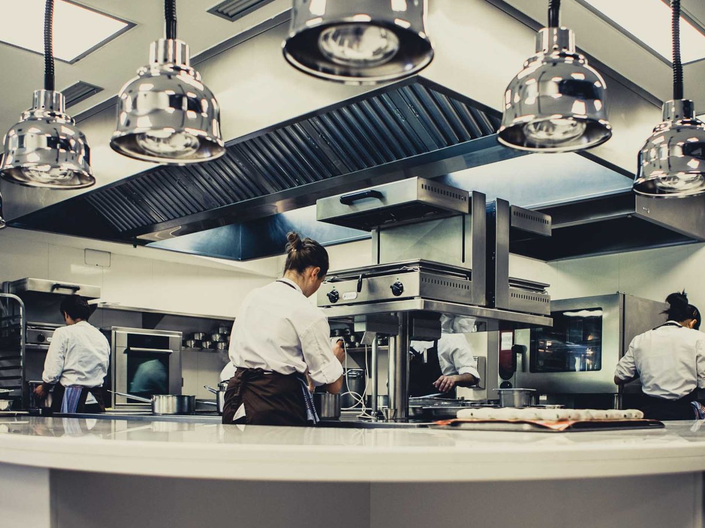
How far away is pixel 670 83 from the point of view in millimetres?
4135

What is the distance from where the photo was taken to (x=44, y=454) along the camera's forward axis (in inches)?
48.8

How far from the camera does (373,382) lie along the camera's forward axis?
3287 millimetres

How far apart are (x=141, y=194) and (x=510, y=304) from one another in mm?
2447

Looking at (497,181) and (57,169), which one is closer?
(57,169)

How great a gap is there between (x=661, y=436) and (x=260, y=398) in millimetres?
1362

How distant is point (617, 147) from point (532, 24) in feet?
2.83

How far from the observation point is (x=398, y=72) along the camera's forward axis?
1486 millimetres

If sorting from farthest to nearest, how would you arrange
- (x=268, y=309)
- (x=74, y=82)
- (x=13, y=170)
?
(x=74, y=82), (x=268, y=309), (x=13, y=170)

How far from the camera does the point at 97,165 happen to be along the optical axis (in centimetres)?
460

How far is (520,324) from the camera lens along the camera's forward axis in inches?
152

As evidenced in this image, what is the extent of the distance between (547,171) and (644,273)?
221cm

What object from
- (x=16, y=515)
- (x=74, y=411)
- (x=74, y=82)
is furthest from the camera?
(x=74, y=411)

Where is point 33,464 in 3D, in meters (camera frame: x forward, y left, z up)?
(1.24, 0.53, -0.33)

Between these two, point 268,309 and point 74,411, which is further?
point 74,411

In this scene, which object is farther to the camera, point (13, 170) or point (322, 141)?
point (322, 141)

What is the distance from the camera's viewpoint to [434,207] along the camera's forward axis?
354cm

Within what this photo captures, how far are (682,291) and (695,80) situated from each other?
225cm

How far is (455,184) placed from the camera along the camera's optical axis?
4555 mm

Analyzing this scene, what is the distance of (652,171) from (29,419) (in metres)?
2.17

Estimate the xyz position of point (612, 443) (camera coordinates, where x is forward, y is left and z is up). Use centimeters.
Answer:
(126, -44, -31)

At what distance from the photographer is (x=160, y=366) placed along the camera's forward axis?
6.86m

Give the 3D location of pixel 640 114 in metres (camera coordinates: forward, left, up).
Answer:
(4.22, -1.62, 0.84)
